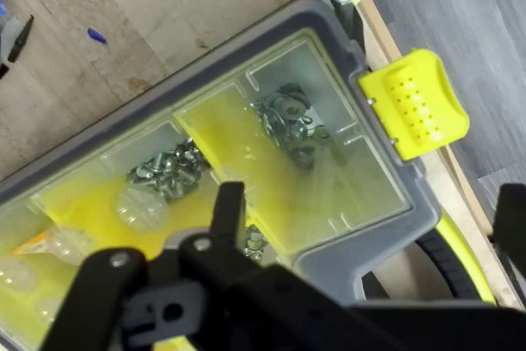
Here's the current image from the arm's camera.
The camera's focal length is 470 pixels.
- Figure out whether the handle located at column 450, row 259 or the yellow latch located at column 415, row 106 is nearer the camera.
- That's the yellow latch.
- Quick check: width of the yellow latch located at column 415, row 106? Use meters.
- Roughly 0.034 meters.
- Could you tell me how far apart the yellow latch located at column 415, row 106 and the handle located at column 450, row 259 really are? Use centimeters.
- I get 13.5 centimeters.
